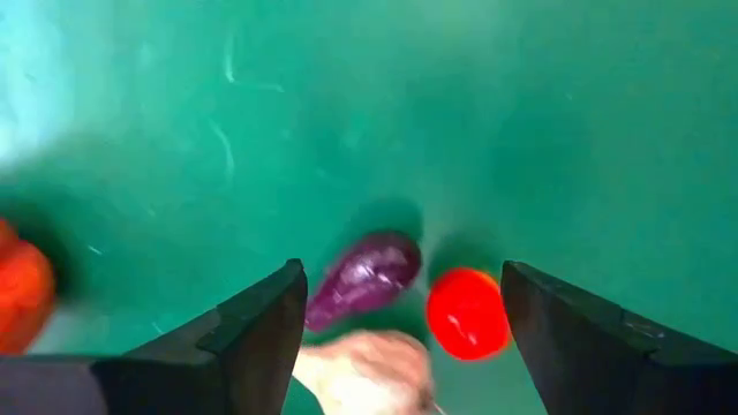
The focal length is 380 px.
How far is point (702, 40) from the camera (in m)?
0.117
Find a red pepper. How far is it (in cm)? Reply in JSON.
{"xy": [465, 309], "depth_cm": 12.6}
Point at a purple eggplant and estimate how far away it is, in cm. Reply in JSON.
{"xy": [375, 270], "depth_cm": 13.3}
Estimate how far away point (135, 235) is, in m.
0.162
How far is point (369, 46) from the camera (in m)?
0.128
